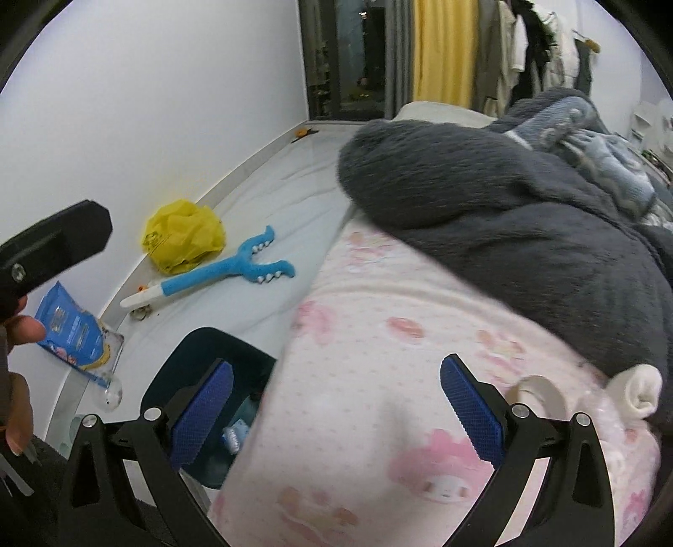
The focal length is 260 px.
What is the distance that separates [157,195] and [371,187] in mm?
1017

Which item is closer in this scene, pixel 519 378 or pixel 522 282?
pixel 519 378

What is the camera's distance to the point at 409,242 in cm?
24.2

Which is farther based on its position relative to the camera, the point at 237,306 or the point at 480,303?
the point at 237,306

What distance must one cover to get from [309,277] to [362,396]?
0.698 m

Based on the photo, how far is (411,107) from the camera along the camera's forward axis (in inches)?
30.69

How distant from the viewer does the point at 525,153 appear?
7.69 inches

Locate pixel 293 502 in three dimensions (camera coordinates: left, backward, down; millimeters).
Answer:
(26, -113, 131)

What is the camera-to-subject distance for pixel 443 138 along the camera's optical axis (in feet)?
0.618

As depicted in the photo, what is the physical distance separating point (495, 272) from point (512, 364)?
0.079m

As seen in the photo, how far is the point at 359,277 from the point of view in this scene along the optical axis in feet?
0.755

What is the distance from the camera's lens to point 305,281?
82.9 centimetres

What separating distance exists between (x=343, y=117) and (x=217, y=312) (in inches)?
78.39

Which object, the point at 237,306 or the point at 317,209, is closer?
the point at 237,306

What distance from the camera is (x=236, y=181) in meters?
1.322

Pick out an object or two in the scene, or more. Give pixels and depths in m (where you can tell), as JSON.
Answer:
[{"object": "rolled white sock", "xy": [641, 389]}, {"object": "pink flower-printed bedsheet", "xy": [379, 345], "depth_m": 0.181}, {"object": "flat blue snack packet", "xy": [75, 337]}]

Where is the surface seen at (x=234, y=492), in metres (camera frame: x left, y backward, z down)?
(0.072, -0.128, 0.147)

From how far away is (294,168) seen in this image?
1431 millimetres
